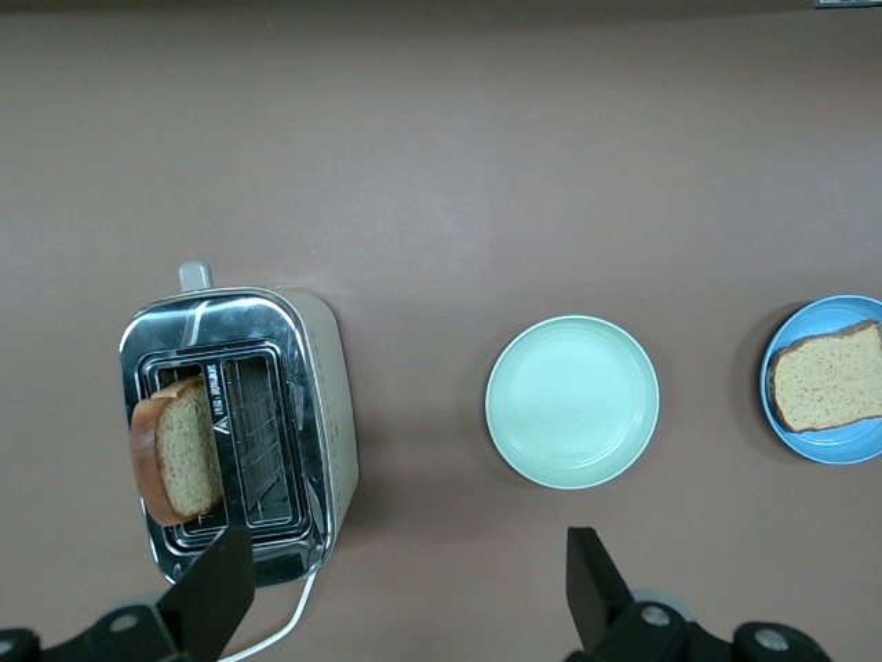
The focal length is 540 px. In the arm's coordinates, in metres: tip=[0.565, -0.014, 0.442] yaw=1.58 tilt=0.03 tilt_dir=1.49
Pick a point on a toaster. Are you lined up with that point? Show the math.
Toaster: at (265, 348)
Where the gripper would land: (425, 356)
Error right in the picture ≈ -0.124 m
Error up in the picture ≈ 0.032 m
Picture right, in the arm's axes = (cos(yaw), sin(yaw)) = (cos(1.58), sin(1.58)) = (-0.009, 1.000)
Picture up, in the arm's axes = (-sin(yaw), cos(yaw)) = (-1.000, -0.009)
Move = error right · picture right + error up · picture up = -0.124 · (-0.009, 1.000) + 0.032 · (-1.000, -0.009) = (-0.031, -0.124) m
Target = tip + move = (0.565, -0.014) + (-0.031, -0.124) = (0.534, -0.138) m
Distance to move = √((-0.031)² + (-0.124)²) = 0.128 m
Lined up (within 0.02 m)? 0.128 ≥ 0.02, so no
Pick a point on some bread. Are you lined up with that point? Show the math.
Bread: at (175, 462)
Where the gripper would land: (425, 356)
Error right in the picture ≈ -0.187 m
Error up in the picture ≈ -0.049 m
Picture right, in the arm's axes = (cos(yaw), sin(yaw)) = (cos(1.58), sin(1.58)) = (-0.009, 1.000)
Picture up, in the arm's axes = (-sin(yaw), cos(yaw)) = (-1.000, -0.009)
Move = error right · picture right + error up · picture up = -0.187 · (-0.009, 1.000) + (-0.049) · (-1.000, -0.009) = (0.051, -0.187) m
Target = tip + move = (0.565, -0.014) + (0.051, -0.187) = (0.616, -0.201) m
Distance to move = √(0.051² + (-0.187)²) = 0.194 m
Lined up (within 0.02 m)? 0.194 ≥ 0.02, so no
